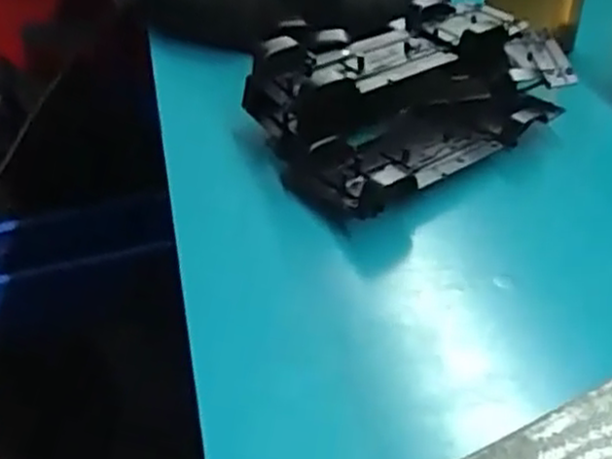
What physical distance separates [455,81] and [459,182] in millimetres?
88

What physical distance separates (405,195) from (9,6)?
48.68 inches

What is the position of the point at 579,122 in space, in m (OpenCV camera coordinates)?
(0.204, -0.080, 0.525)

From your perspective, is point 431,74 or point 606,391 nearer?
point 606,391

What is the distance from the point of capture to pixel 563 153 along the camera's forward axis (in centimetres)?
53.7

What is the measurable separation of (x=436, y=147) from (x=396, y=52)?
0.260ft

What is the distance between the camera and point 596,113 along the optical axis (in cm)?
52.2

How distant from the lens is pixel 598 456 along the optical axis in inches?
11.97

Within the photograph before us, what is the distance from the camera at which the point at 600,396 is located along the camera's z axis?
0.328 metres

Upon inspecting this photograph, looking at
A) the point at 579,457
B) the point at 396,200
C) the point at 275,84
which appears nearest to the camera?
the point at 579,457

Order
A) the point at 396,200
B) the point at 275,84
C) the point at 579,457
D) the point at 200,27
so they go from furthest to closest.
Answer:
the point at 200,27 → the point at 275,84 → the point at 396,200 → the point at 579,457

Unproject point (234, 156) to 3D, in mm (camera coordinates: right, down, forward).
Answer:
(-47, -51, 516)

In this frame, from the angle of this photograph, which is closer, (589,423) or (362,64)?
(589,423)

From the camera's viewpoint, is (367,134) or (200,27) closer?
(367,134)

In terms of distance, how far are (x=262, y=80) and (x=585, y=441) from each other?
31.4 centimetres

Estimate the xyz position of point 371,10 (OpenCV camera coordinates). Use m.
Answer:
(0.056, -0.186, 0.616)

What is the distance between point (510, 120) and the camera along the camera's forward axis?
1.626 ft

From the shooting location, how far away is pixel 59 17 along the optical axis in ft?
4.480

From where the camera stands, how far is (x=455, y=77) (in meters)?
0.516

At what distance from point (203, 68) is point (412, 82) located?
20.7 cm

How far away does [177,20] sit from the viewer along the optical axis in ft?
2.147

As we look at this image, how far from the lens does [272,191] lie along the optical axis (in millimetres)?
483

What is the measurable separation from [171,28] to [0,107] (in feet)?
2.312
